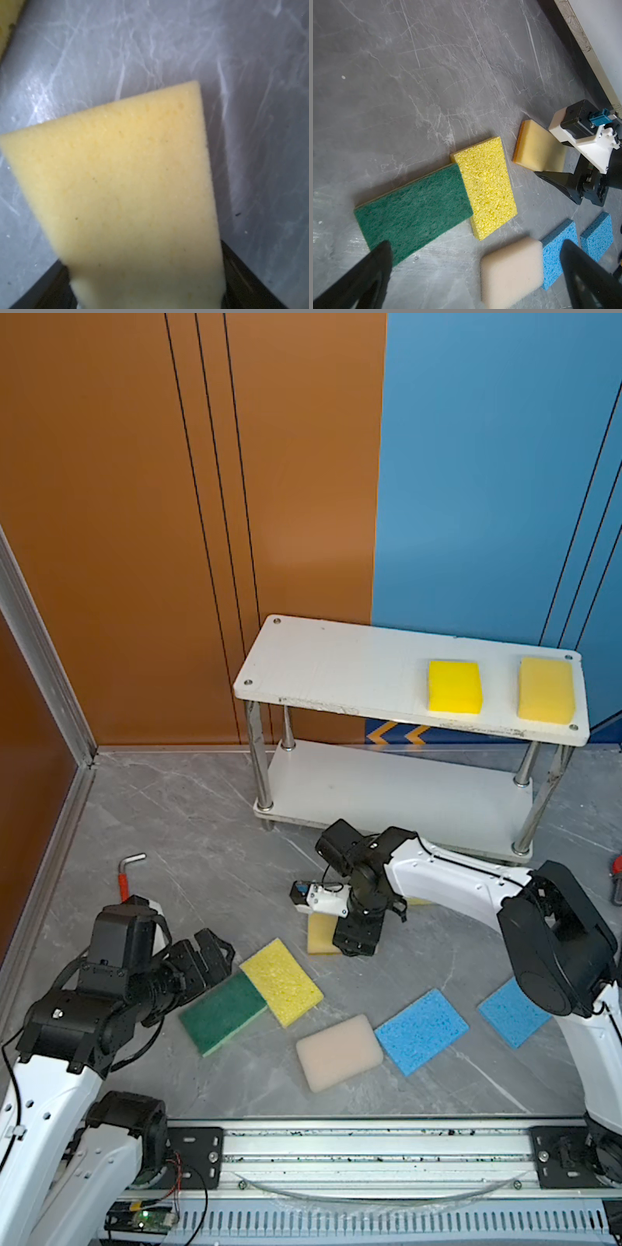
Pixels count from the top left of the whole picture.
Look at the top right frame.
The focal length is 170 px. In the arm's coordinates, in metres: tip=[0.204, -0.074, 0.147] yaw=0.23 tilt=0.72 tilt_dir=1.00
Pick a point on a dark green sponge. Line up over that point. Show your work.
Dark green sponge: pixel (412, 208)
Where the gripper would land: (422, 201)
Gap right in the picture ~ -0.010 m
Gap up in the picture ~ -0.005 m
Picture right, in the arm's axes = (cos(yaw), sin(yaw)) = (cos(0.23), sin(0.23)) = (0.974, 0.228)
Picture up, in the arm's axes = (-sin(yaw), cos(yaw)) = (-0.228, 0.974)
Move = gap right * picture right + gap up * picture up = -0.010 * (0.974, 0.228) + (-0.005) * (-0.228, 0.974) = (-0.009, -0.007) m
Target = tip + move = (0.204, -0.074) + (-0.009, -0.007) = (0.195, -0.081) m
Length of the move = sqrt((-0.009)**2 + (-0.007)**2) = 0.011 m
Lined up already (within 0.02 m)? 0.011 < 0.02, so yes
